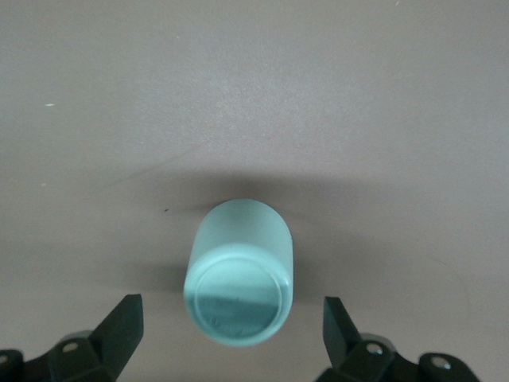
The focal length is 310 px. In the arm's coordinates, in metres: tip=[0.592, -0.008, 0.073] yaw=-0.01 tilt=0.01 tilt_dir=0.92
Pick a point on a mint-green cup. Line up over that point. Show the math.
Mint-green cup: pixel (239, 278)
Where the gripper would land: (236, 304)
Error right in the image ≈ 0.003 m
Error up in the image ≈ 0.020 m
Image right, in the arm's axes = (cos(yaw), sin(yaw)) = (cos(-0.01), sin(-0.01)) = (1.000, -0.010)
Image up, in the arm's axes = (-sin(yaw), cos(yaw)) = (0.010, 1.000)
Move = error right * image right + error up * image up = 0.003 * (1.000, -0.010) + 0.020 * (0.010, 1.000) = (0.003, 0.020) m
Target = tip + move = (0.592, -0.008) + (0.003, 0.020) = (0.595, 0.012) m
Length of the move = sqrt(0.003^2 + 0.020^2) = 0.02022 m
Lined up already (within 0.02 m)? 0.02022 >= 0.02, so no
